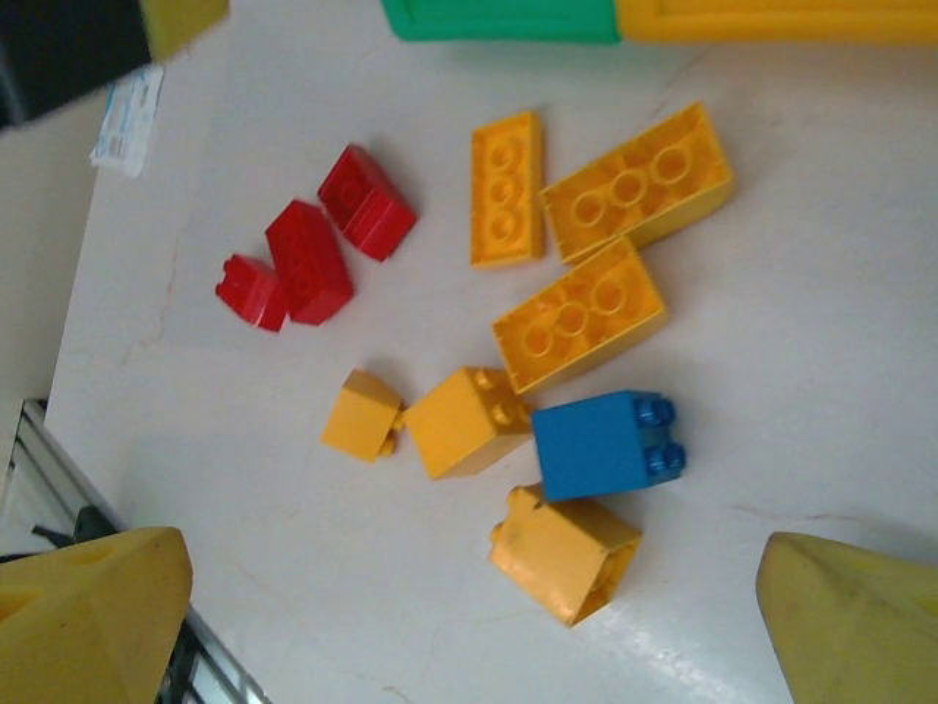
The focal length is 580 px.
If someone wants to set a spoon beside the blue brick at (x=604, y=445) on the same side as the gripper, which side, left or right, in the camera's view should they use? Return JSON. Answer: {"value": "left"}
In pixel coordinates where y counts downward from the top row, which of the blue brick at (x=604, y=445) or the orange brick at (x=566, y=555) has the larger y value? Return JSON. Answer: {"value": "the orange brick"}
